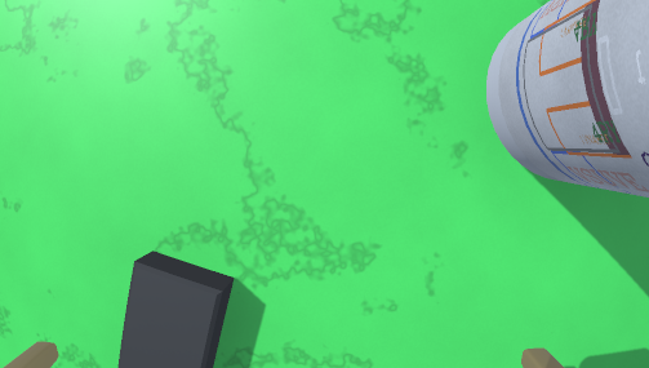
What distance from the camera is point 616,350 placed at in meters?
0.168

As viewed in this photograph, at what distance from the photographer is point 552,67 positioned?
0.104 meters

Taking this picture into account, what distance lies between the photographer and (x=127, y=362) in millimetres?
157

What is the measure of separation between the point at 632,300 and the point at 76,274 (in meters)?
0.233

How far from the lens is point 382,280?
170mm

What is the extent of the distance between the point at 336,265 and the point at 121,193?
8.7 centimetres

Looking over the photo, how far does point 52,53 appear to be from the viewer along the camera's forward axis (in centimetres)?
17.0

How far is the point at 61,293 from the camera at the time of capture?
0.582 ft

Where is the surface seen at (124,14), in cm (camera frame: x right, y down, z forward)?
(-7.8, -6.6, 16.7)

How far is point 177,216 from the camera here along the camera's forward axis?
17.2 cm

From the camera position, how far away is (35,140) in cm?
17.3

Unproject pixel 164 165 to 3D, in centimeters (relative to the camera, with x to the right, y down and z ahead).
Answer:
(-6.0, -0.7, 17.1)
